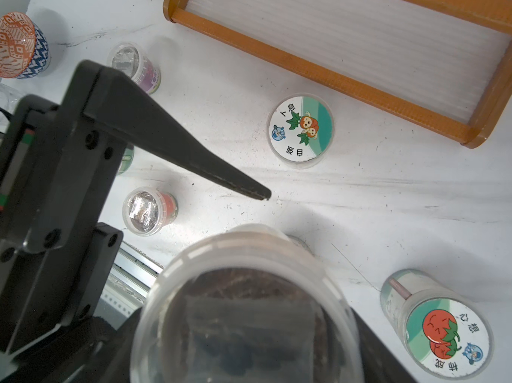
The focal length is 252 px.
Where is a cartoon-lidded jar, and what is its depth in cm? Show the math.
Pixel: (299, 129)
Endpoints: (269, 129), (333, 129)
Span in the image = 333 - 269 = 64 px
True span ≈ 7.7 cm
Distance = focal length × true span / span in the image = 252 × 7.7 / 64 = 30.3 cm
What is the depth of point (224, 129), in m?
0.419
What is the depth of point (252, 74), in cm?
41.1
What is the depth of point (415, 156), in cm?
35.2
